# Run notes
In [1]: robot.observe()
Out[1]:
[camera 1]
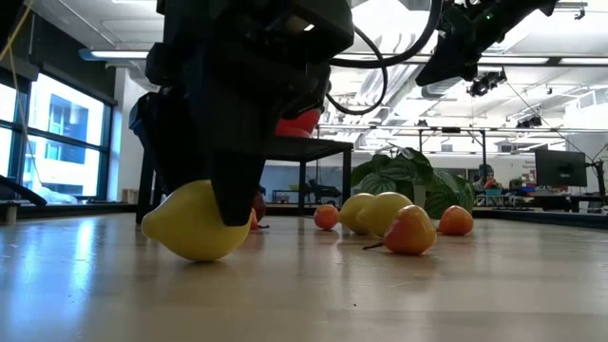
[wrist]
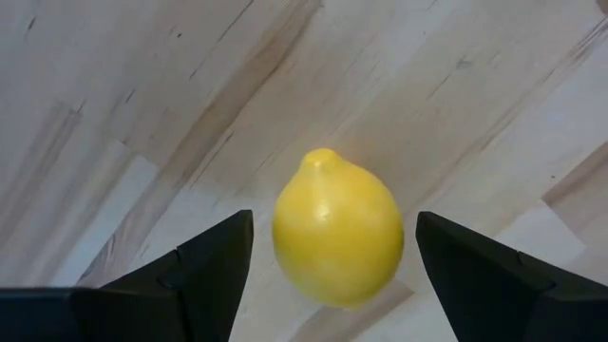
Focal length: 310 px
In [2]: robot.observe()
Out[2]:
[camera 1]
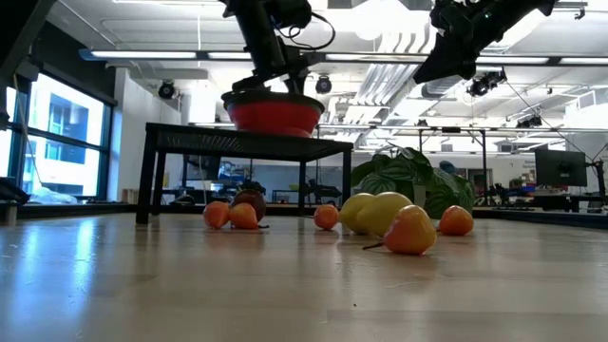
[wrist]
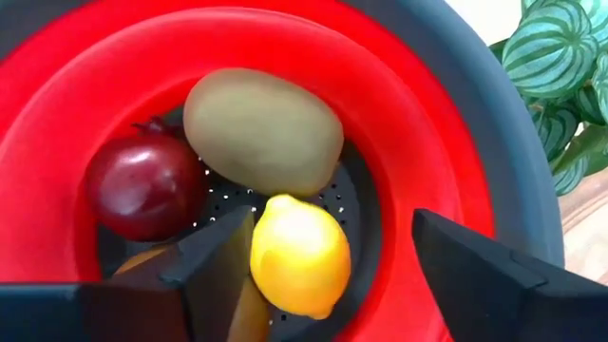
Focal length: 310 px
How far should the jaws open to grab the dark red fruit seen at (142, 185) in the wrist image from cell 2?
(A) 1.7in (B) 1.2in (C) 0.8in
A
